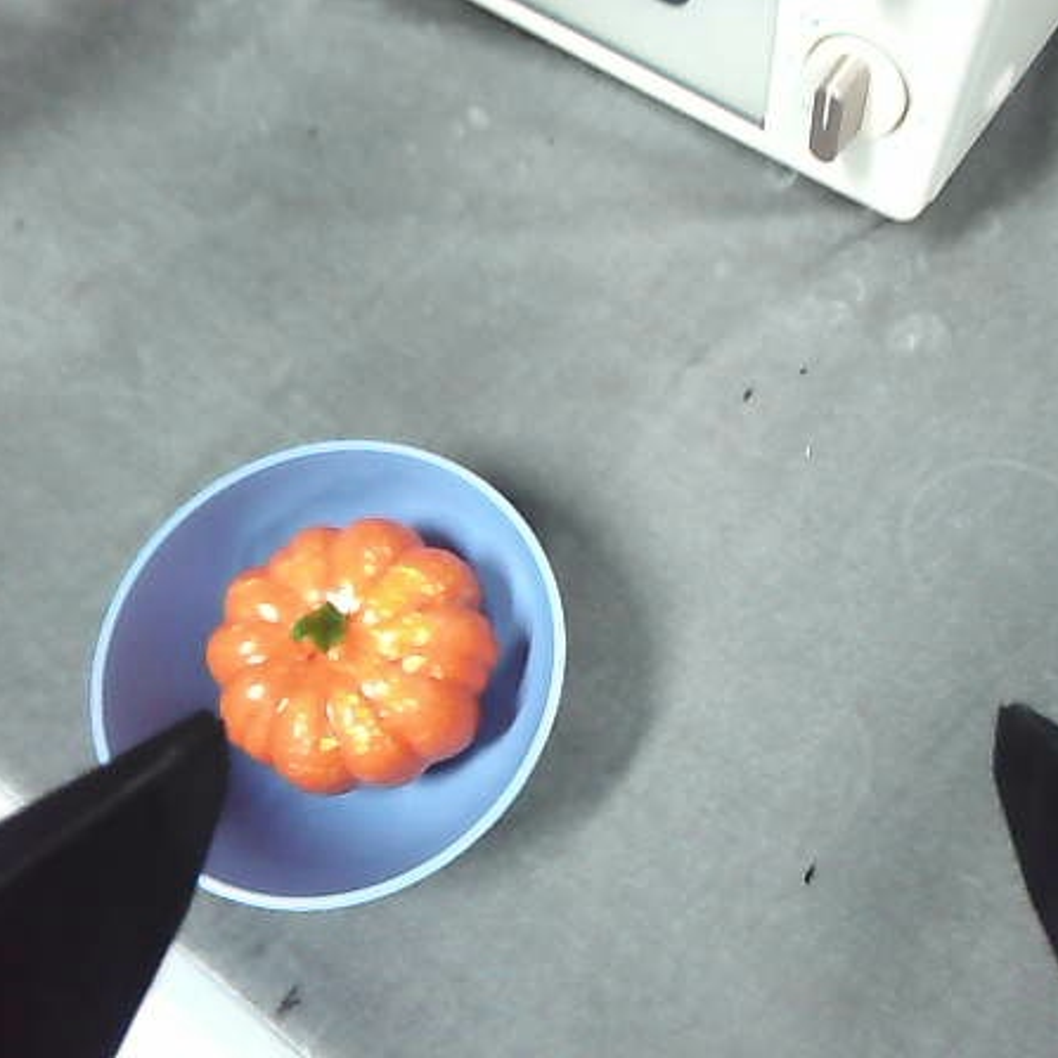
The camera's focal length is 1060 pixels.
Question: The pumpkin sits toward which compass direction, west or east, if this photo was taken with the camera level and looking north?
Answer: West.

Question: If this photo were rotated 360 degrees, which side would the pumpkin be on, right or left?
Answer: Left.

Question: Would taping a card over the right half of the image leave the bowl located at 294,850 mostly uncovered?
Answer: Yes.

